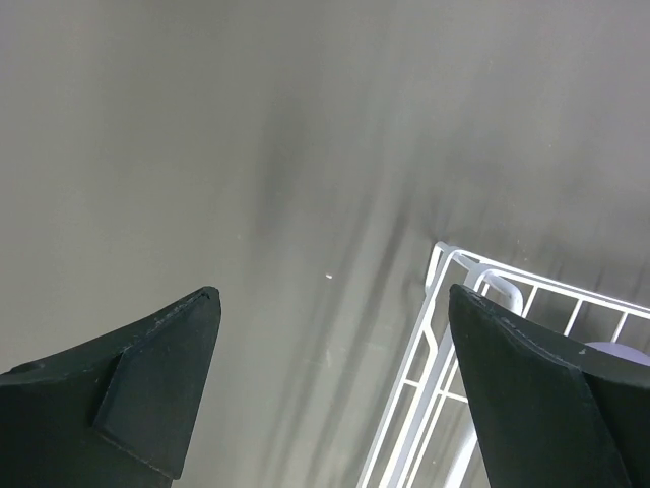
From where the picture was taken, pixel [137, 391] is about 0.089m away.
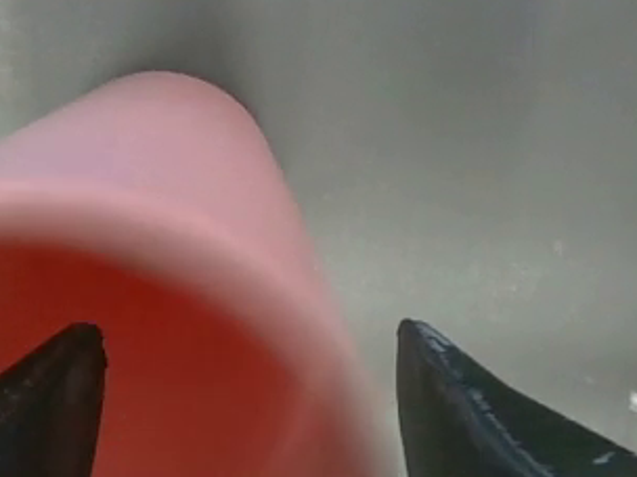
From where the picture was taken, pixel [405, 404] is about 0.140m away.
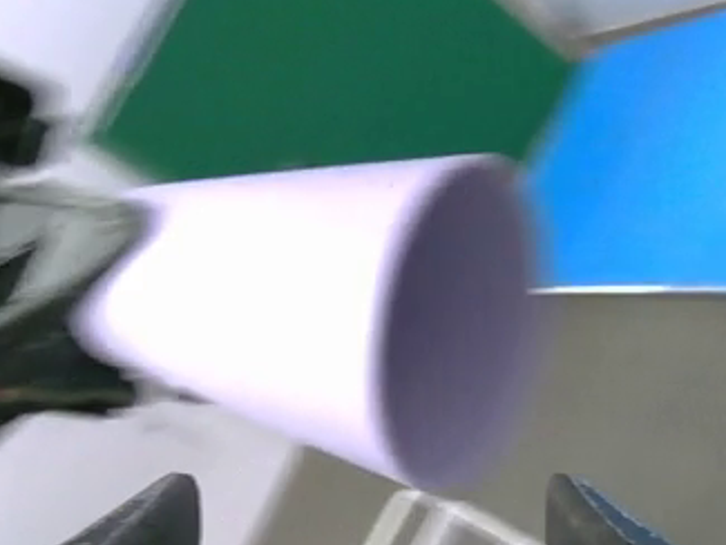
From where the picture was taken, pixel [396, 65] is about 0.700m away.
